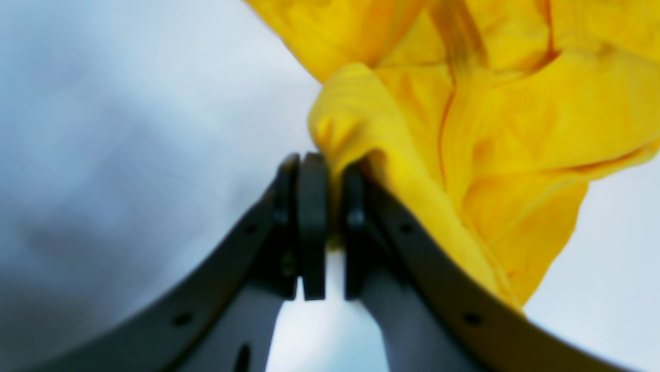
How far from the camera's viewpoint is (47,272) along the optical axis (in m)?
0.229

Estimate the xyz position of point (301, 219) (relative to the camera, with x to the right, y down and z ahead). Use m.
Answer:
(-0.007, 0.009, 0.089)

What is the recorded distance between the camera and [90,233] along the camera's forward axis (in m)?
0.231

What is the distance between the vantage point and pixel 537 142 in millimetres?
176

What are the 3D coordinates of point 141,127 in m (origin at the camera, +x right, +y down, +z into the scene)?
(-0.130, -0.040, 0.240)

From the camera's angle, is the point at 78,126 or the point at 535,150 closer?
the point at 535,150

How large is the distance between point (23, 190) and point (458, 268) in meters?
0.293

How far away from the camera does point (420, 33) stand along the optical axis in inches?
7.11

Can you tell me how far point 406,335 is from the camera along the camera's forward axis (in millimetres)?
72

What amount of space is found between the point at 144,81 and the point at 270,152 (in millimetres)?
105

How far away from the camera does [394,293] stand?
0.250 feet

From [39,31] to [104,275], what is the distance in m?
0.186

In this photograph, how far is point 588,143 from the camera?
17.6cm

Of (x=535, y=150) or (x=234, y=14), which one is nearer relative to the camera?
(x=535, y=150)

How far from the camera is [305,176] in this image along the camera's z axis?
0.315 ft

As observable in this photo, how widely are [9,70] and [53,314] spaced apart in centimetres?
17.9

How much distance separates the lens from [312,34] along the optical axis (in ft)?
0.737

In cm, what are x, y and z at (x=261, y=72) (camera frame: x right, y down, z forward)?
(-4.7, -7.8, 24.2)

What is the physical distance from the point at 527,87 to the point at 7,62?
1.138 ft

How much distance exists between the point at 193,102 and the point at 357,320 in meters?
0.182
